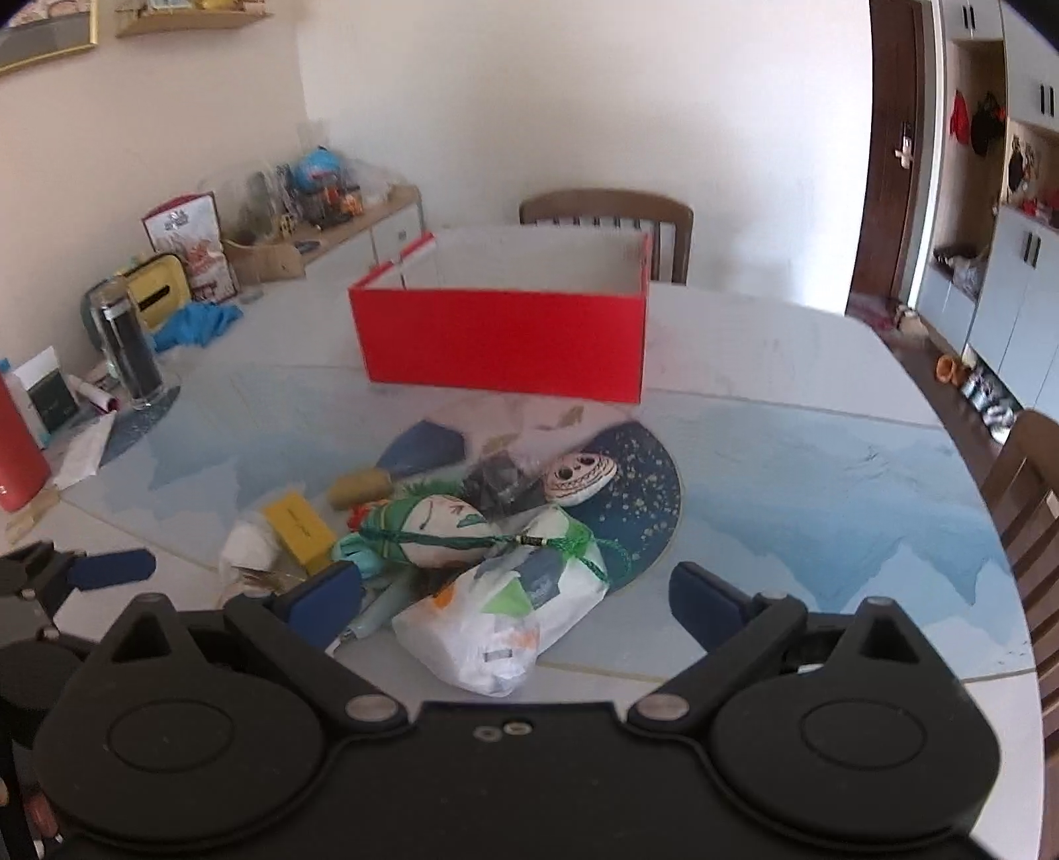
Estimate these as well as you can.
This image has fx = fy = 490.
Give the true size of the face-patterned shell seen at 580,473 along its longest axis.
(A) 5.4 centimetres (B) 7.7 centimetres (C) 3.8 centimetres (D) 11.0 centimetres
A
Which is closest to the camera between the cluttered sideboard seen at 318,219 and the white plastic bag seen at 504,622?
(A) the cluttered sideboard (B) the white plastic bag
B
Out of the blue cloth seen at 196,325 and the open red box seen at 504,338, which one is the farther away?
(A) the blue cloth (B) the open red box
A
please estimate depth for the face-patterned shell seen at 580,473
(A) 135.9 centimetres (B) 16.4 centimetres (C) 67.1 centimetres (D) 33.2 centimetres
D
